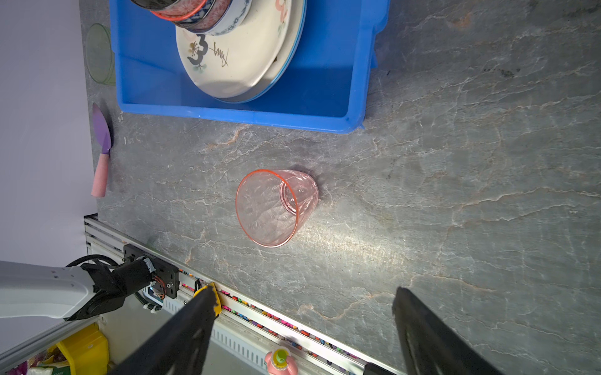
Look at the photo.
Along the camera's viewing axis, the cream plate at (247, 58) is 27.8 centimeters out.
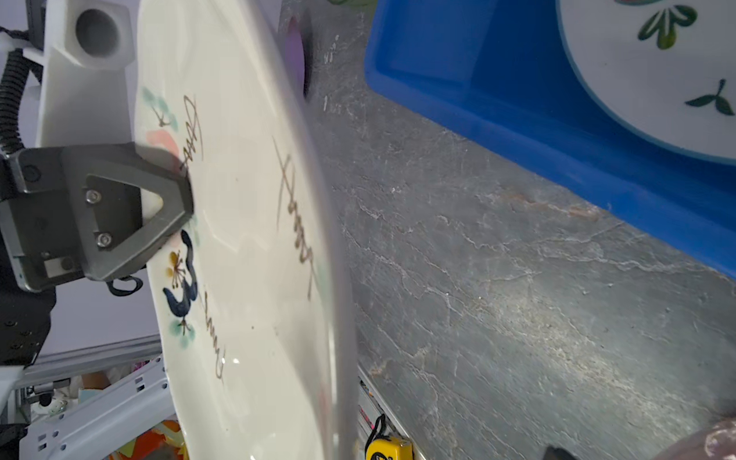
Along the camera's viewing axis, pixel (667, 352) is 22.1 centimeters out.
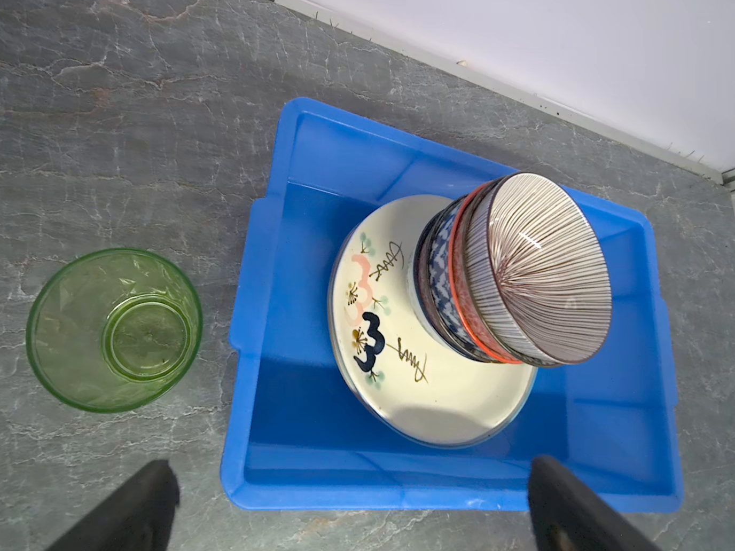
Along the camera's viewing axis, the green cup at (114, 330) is 25.9 centimeters out.
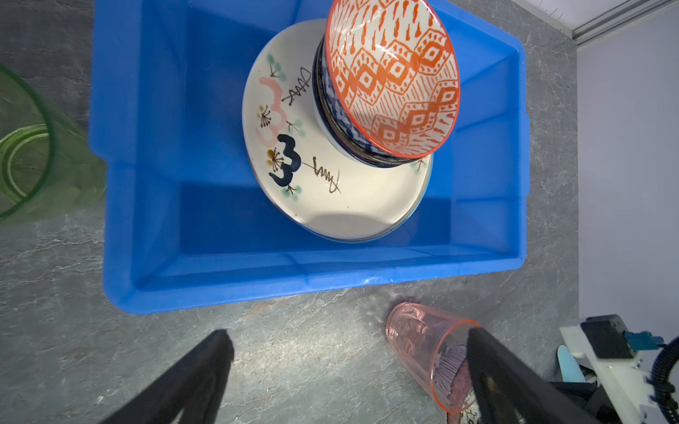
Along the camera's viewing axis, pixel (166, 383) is 6.1 centimeters out.
